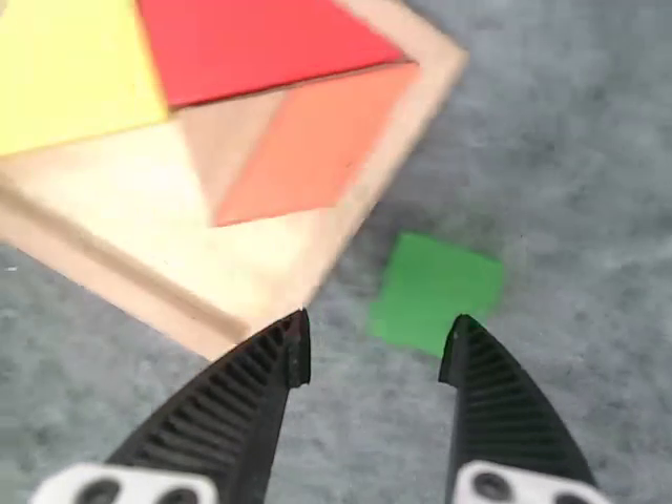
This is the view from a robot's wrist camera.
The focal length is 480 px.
Q: Estimate the camera's range to the green square at pixel (437,292). Report lengths in m.
A: 0.152 m
Q: Order the spot at pixel (180,449) and the spot at pixel (513,88) by distance to the camera: which is closest?
A: The spot at pixel (180,449)
Q: Depth of the spot at pixel (359,175) from the viewer? Report lengths in m.
A: 0.143 m
Q: What distance separates the spot at pixel (144,122) from the camera? Report lengths in m.
A: 0.140 m
Q: is the spot at pixel (345,105) closer than 0.07 m to the camera
A: No
Q: Let me know the depth of the spot at pixel (523,149). Report lengths in m.
A: 0.149 m
